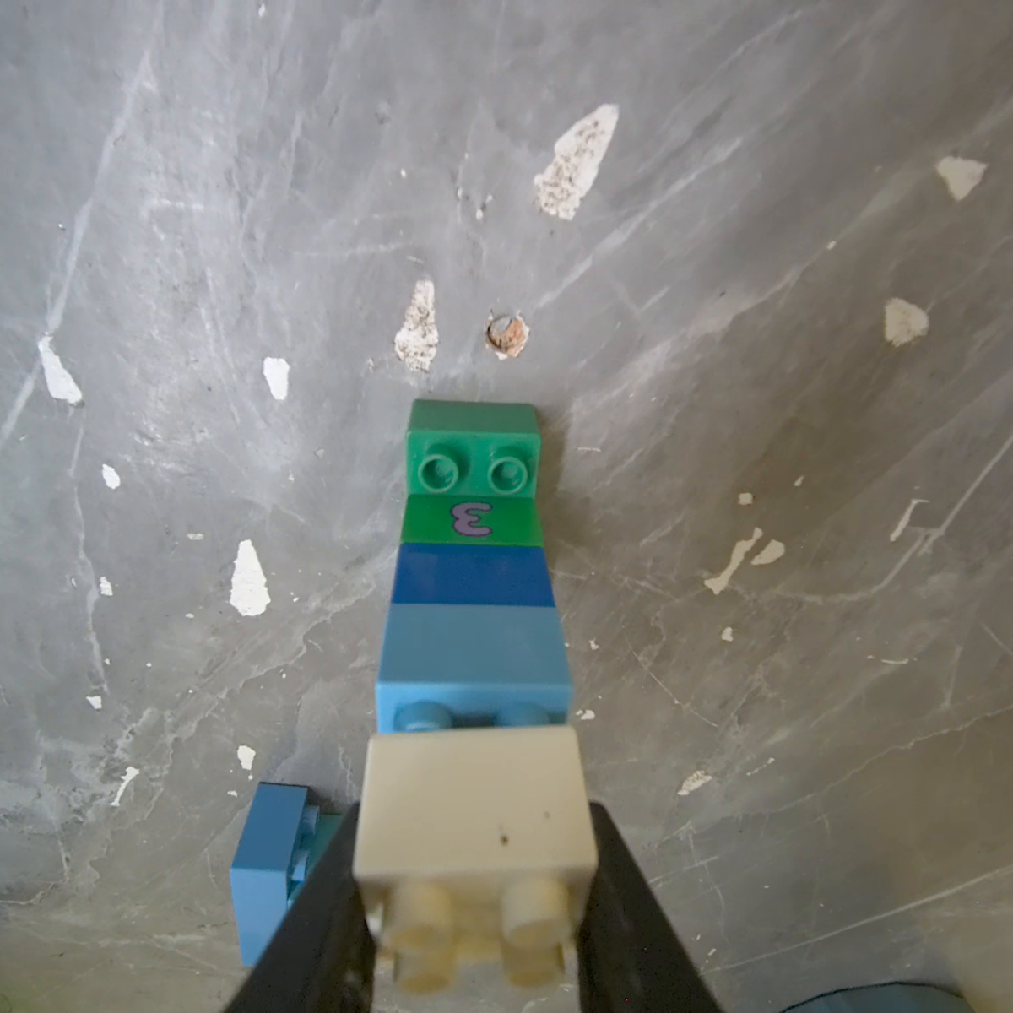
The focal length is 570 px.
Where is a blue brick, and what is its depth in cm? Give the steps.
Position in the image: (473, 659)
Edges: (379, 668), (566, 658)
Span in the image = √((566 - 379)² + (668 - 658)²) = 187 px
Real span ≈ 3.1 cm
Depth = focal length · real span / span in the image = 570 · 3.1 / 187 = 9.4 cm
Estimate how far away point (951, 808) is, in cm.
22.4
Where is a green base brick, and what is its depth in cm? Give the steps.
Position in the image: (440, 518)
Edges: (403, 518), (538, 522)
Span in the image = √((538 - 403)² + (522 - 518)²) = 135 px
Real span ≈ 2.9 cm
Depth = focal length · real span / span in the image = 570 · 2.9 / 135 = 12.2 cm
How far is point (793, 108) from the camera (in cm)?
11.4
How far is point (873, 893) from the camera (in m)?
0.254
